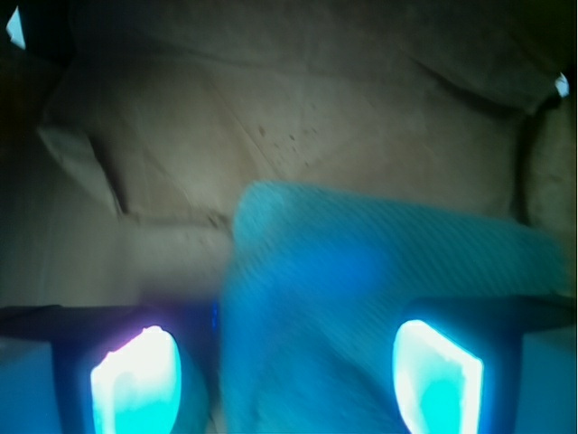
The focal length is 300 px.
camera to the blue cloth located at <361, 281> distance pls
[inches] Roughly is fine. About 3 in from the camera.
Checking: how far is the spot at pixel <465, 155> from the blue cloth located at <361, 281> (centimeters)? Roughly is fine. Just about 5 cm.
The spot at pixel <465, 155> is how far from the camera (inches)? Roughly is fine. I'd estimate 4 in.
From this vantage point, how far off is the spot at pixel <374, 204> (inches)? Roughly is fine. Around 3 in.
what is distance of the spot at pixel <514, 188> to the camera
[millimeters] Around 89 mm.
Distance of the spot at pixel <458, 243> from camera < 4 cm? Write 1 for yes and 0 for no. 0
